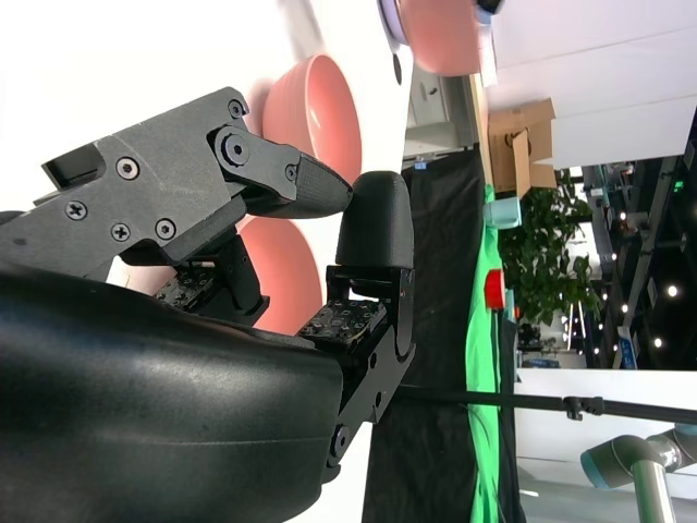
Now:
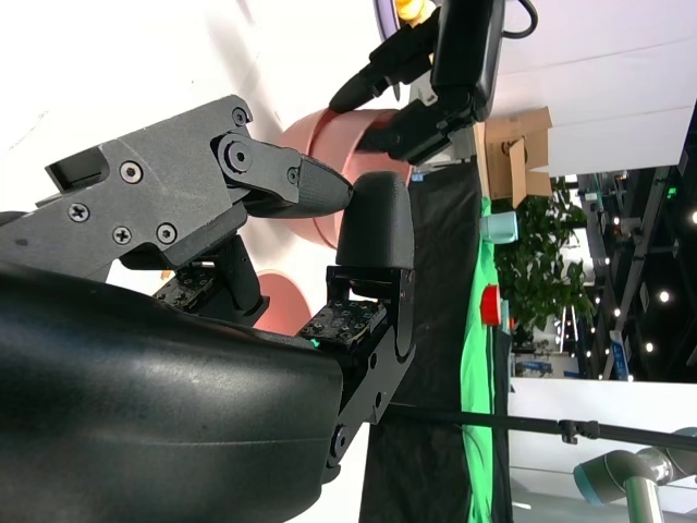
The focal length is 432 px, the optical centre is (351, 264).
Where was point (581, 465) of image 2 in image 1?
[587, 451]
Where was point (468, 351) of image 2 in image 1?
[473, 333]
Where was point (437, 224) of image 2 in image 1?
[440, 211]
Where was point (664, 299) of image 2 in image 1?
[673, 293]
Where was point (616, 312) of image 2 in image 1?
[624, 307]
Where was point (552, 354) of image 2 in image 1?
[560, 352]
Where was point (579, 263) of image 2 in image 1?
[586, 257]
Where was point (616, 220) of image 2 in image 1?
[623, 215]
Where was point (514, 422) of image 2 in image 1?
[520, 400]
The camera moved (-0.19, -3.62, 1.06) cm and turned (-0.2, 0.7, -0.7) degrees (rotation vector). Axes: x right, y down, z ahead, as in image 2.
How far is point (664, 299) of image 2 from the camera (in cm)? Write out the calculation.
In image 1: (673, 293)
Lens distortion: small
Corrected for the turn = (673, 293) rotated by (0.2, -0.7, 0.7) degrees = (664, 295)
Parallax in y = 295 - 299 = -4 px, too small to triangulate
Estimated depth: about 442.0 cm
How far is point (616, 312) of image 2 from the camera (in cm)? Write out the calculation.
In image 1: (624, 307)
Lens distortion: small
Corrected for the turn = (624, 307) rotated by (0.2, -0.7, 0.7) degrees = (616, 308)
Parallax in y = 308 - 312 = -4 px, too small to triangulate
Estimated depth: about 458.7 cm
